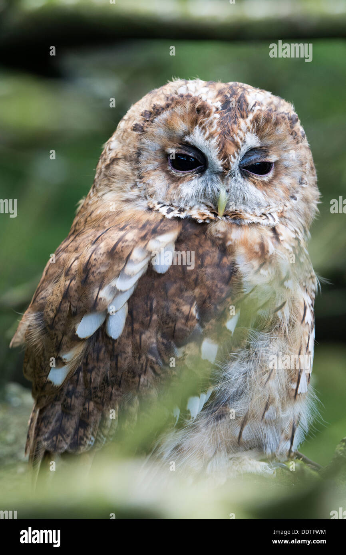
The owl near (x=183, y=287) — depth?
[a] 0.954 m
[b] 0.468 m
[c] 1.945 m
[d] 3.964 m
[b] 0.468 m
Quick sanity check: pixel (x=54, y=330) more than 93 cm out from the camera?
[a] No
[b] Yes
[a] No
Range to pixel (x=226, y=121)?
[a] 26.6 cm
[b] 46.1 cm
[b] 46.1 cm
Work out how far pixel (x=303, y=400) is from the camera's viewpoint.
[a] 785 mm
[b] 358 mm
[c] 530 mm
[c] 530 mm
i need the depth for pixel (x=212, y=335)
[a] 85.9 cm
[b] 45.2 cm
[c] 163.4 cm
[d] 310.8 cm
[b] 45.2 cm
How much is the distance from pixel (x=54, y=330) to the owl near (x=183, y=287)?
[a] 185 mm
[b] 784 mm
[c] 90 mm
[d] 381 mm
[c] 90 mm
